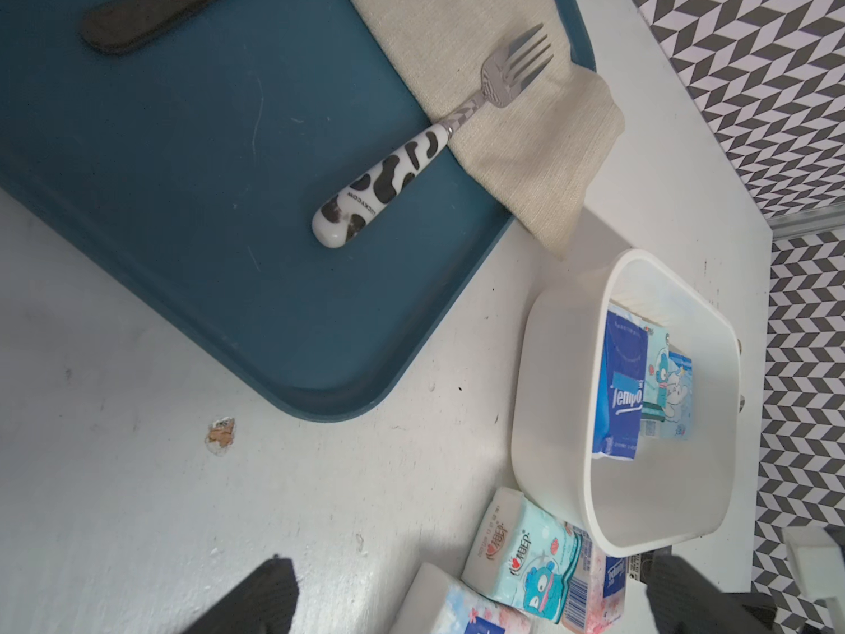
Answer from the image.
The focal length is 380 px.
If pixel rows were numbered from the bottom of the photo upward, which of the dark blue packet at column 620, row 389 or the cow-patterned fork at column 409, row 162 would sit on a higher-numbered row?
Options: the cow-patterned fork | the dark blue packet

the cow-patterned fork

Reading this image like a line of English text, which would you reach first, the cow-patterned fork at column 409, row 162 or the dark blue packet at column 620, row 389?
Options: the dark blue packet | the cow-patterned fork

the cow-patterned fork

